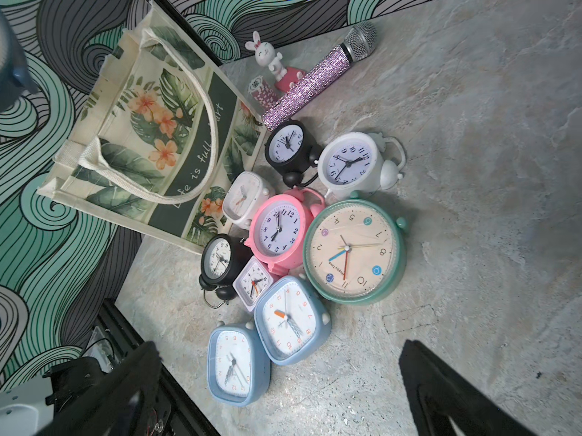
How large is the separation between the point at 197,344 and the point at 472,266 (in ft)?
1.411

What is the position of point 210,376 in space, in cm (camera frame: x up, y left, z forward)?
(-21.6, 11.9, 35.2)

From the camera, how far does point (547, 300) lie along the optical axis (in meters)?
0.242

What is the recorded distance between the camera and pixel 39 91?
48.5 cm

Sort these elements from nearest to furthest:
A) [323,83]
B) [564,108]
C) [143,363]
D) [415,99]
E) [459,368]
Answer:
[143,363] < [459,368] < [564,108] < [415,99] < [323,83]

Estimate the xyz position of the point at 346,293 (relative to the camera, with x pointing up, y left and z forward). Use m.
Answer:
(-0.086, -0.067, 0.304)

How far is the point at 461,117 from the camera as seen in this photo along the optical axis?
33.1 cm

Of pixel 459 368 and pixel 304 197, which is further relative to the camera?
pixel 304 197

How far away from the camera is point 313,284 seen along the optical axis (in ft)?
1.049

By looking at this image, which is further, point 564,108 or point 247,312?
point 247,312

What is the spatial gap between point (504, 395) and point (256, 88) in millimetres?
532

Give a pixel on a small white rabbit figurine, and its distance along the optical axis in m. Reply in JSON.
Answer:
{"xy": [269, 56], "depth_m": 0.491}

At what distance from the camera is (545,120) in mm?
285

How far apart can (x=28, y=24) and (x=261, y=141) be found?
1.699ft

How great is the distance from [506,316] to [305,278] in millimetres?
208

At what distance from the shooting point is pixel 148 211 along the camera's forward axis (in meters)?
0.365

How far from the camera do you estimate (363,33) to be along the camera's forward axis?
0.412 m

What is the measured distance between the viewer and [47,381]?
349 mm
